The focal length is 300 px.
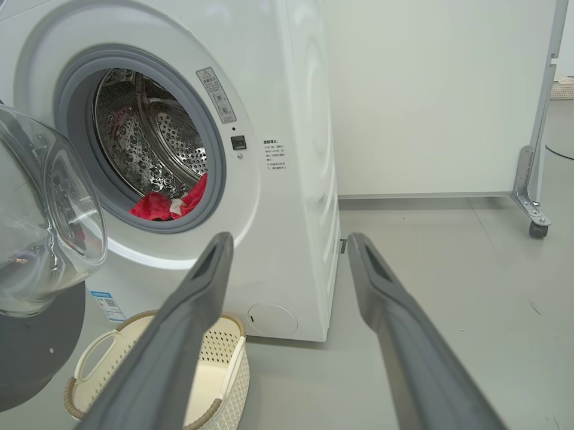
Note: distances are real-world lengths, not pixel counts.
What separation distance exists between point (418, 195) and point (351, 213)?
0.249m

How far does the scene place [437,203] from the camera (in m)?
1.141

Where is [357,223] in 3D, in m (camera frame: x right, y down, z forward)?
(0.260, 0.029, 1.092)

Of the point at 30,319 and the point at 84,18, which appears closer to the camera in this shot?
the point at 30,319

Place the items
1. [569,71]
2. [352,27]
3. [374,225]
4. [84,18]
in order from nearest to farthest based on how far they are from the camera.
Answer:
1. [84,18]
2. [352,27]
3. [374,225]
4. [569,71]

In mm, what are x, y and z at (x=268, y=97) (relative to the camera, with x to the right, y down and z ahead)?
(-25, -156, 396)

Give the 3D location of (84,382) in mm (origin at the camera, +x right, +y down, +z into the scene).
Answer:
(-355, 292, 468)

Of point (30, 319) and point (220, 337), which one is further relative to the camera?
point (220, 337)

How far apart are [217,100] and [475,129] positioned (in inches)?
32.33

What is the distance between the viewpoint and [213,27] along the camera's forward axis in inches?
14.57

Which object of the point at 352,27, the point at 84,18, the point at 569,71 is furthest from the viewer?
the point at 569,71

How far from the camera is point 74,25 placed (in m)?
0.429

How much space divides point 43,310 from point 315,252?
41.1 centimetres

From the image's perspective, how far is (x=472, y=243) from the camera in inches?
35.05

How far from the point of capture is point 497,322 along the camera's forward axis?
24.77 inches

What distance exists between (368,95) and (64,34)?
0.753 metres

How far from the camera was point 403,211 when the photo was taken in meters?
1.127

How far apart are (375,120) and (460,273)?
0.517 metres

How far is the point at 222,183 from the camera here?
19.65 inches

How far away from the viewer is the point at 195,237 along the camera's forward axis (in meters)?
0.565

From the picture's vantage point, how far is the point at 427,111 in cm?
90.0

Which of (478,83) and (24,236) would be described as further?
(478,83)

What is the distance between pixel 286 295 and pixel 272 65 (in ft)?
1.288
